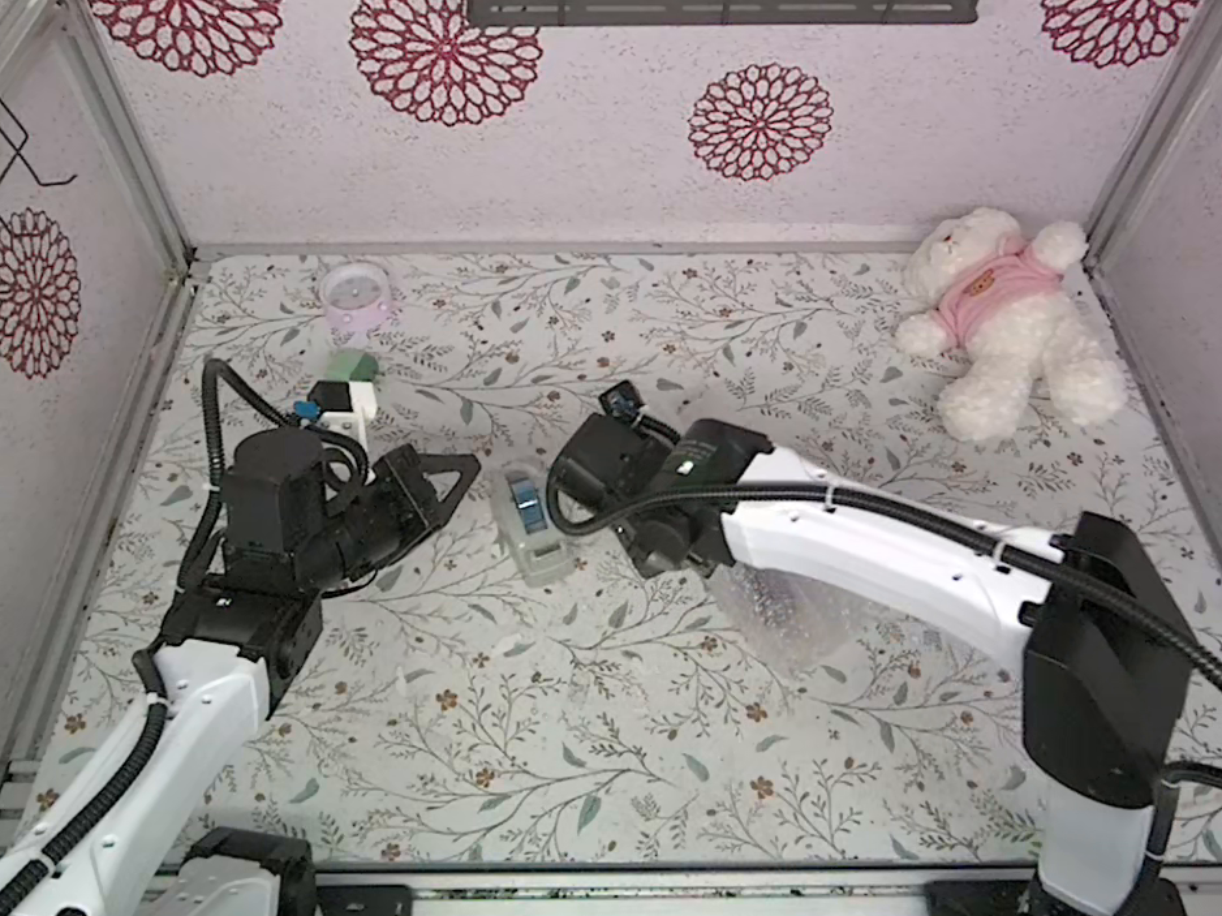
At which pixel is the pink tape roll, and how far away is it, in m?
(361, 304), 1.151 m
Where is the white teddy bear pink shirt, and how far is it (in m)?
(994, 299), 1.070 m
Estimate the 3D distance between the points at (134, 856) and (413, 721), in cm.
41.9
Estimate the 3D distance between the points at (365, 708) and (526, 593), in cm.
17.9
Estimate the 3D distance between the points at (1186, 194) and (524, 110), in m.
0.764
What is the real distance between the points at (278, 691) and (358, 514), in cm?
14.1
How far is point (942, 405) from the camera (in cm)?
102.1
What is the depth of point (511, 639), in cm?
91.6
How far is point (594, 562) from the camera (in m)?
0.964
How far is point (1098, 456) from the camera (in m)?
1.043
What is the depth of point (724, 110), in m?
1.139
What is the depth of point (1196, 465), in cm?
109.0
